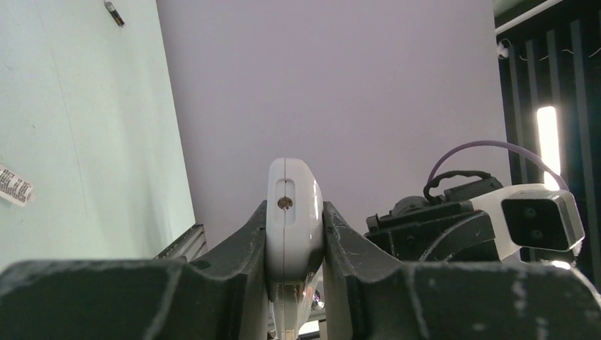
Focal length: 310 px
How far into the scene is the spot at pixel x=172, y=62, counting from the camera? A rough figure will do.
~78 cm
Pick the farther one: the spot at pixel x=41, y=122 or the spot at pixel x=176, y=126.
the spot at pixel x=176, y=126
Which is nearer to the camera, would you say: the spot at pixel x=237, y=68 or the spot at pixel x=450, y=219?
the spot at pixel x=450, y=219
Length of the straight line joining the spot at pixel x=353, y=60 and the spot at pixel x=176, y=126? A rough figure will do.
~50 cm
